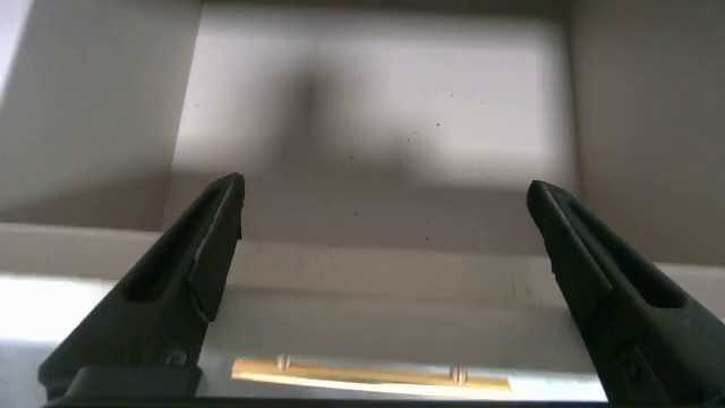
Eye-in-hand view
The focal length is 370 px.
Q: For this image, determine the depth of point [343, 53]. (in meters)
A: 0.353 m
Q: So how far away from us is point [163, 217] in this picture (meters)?
A: 0.313 m
Q: Point [222, 203] vs point [194, 71], which is nearer the lens?
A: Point [222, 203]
Q: Let me know the depth of point [196, 59]. (in meters)
A: 0.349 m
Q: Say how far point [163, 217] is from point [107, 187]. (in meters)
A: 0.071 m
